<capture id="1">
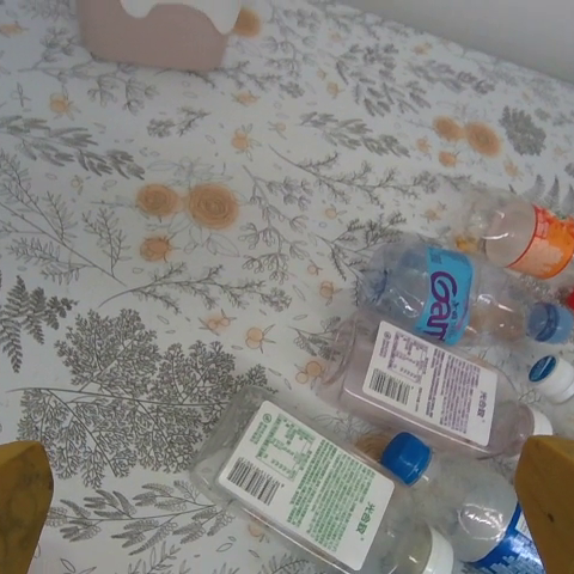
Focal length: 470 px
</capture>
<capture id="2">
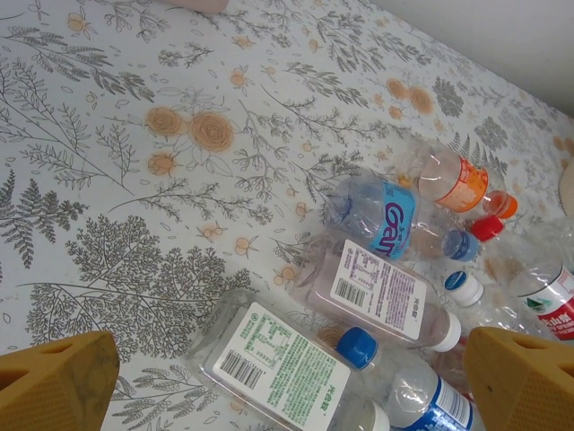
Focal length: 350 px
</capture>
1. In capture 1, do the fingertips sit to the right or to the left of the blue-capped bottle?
Left
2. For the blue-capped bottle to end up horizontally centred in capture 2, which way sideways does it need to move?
Left
